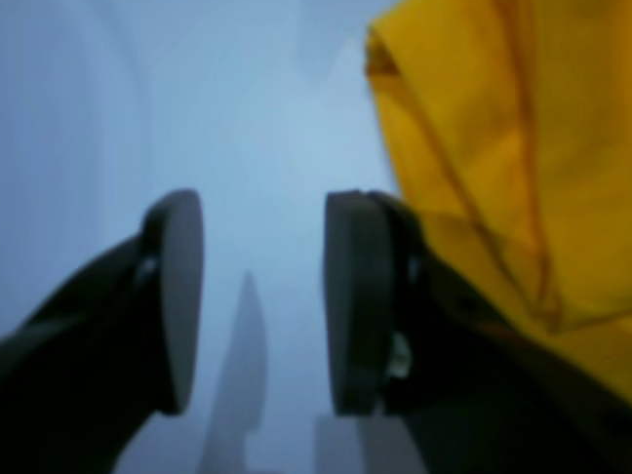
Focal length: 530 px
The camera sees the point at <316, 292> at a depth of 15.3 cm.
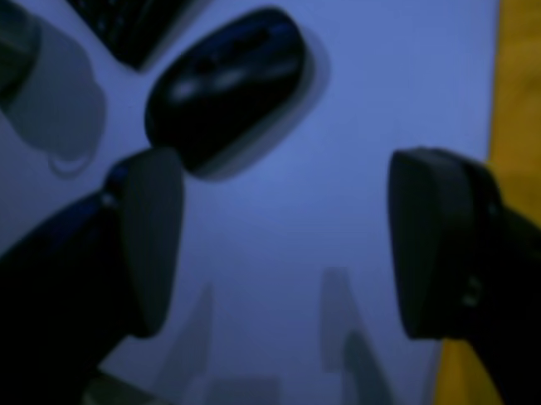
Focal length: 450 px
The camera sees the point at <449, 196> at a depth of 8.0 cm.
